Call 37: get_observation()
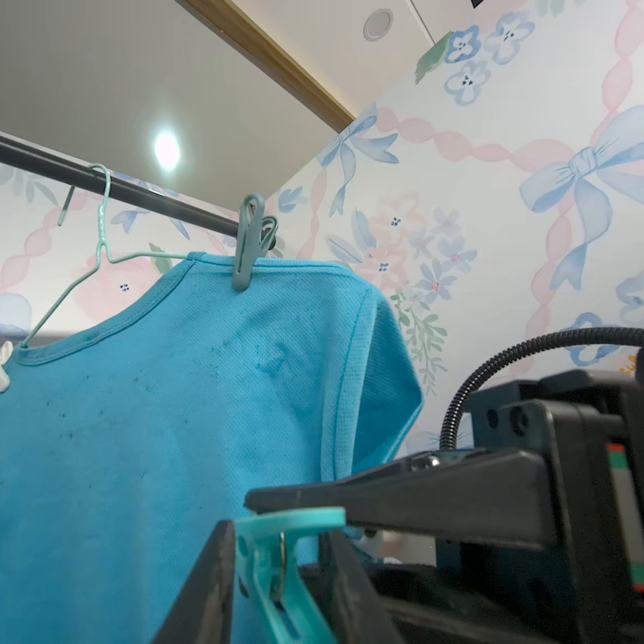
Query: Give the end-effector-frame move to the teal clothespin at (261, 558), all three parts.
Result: 0.004m left / 0.002m down / 0.005m back
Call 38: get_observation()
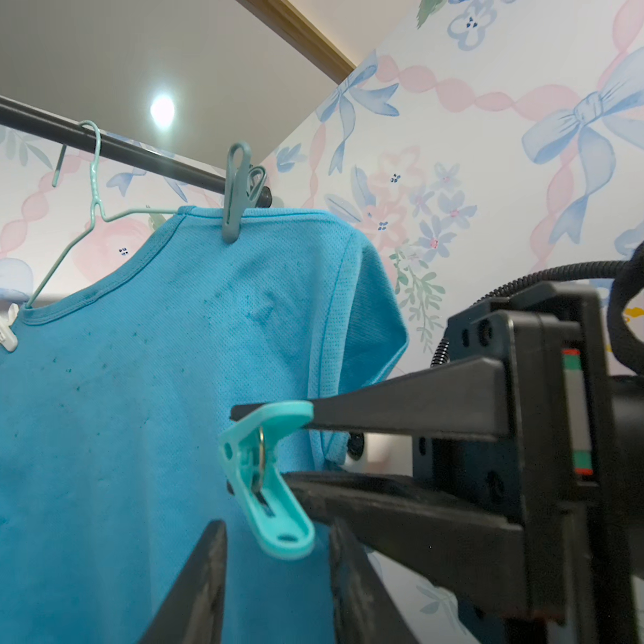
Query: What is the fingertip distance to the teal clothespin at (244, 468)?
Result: 0.017m
